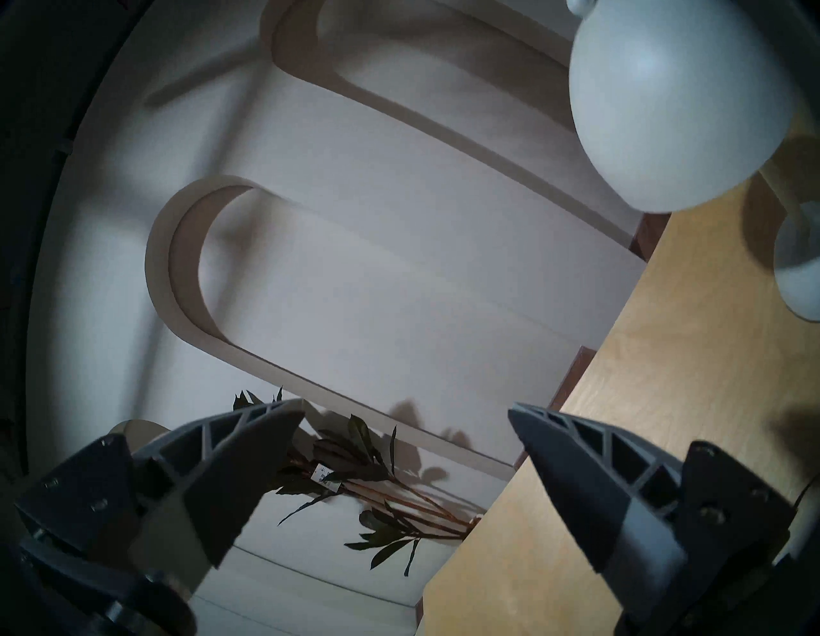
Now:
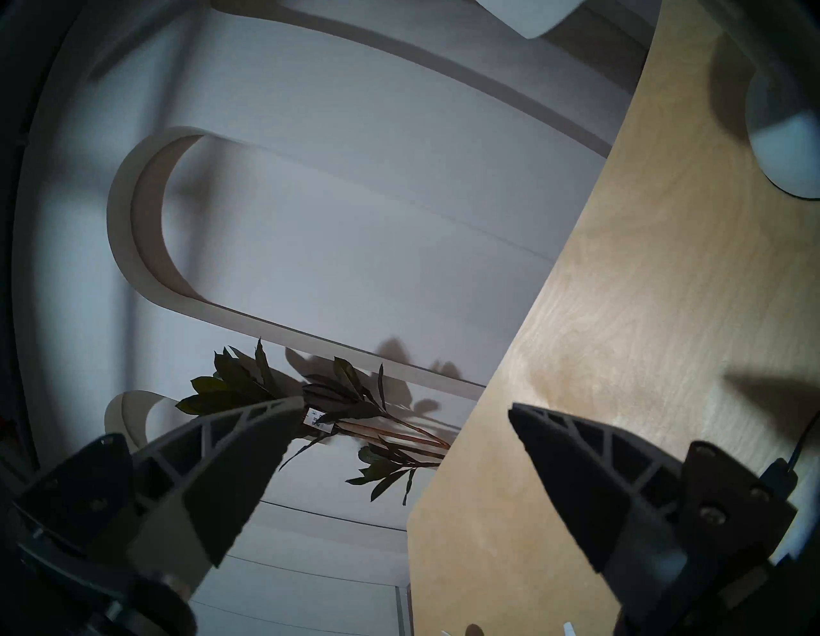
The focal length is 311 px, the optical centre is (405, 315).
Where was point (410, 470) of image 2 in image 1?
[414, 540]
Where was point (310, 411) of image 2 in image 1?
[319, 466]
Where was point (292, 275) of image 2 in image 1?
[318, 329]
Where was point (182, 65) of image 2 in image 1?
[241, 117]
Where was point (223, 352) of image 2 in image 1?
[240, 395]
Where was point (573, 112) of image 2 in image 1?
[596, 201]
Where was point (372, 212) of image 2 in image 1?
[401, 278]
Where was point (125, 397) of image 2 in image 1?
[129, 424]
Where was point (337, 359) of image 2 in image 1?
[353, 417]
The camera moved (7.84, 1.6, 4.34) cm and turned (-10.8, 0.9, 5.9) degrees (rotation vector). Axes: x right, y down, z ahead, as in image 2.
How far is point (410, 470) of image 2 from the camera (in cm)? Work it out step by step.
In image 1: (414, 540)
Lens distortion: too large to triangulate
Estimated depth ≈ 134.7 cm
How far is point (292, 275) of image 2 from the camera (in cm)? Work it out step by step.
In image 1: (318, 329)
Lens distortion: small
Corrected for the turn = (318, 329) rotated by (10.8, -0.9, -5.9) degrees = (311, 279)
Parallax in x = 311 − 292 = 19 px
Pixels from centre = 311 − 405 = -94 px
Depth = (focal length × move right − pixels from centre × move ahead) ÷ parallax = (311 × 7.84 − (-94) × 4.34) ÷ 19 = (2438.24 − (-407.96)) ÷ 19 = 2846.2 ÷ 19 = 149.8 cm
